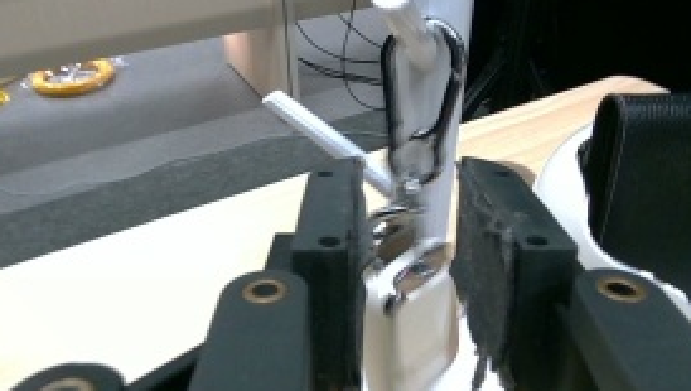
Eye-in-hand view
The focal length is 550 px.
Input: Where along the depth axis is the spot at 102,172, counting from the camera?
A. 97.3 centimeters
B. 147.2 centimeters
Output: B
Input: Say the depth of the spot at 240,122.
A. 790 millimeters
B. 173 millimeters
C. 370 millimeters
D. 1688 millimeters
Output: D
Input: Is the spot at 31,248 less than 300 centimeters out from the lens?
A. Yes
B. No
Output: A
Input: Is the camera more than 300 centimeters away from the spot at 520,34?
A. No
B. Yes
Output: A
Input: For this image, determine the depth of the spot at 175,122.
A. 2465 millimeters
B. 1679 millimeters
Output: B
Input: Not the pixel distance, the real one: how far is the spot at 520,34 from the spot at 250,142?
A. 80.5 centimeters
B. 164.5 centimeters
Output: A
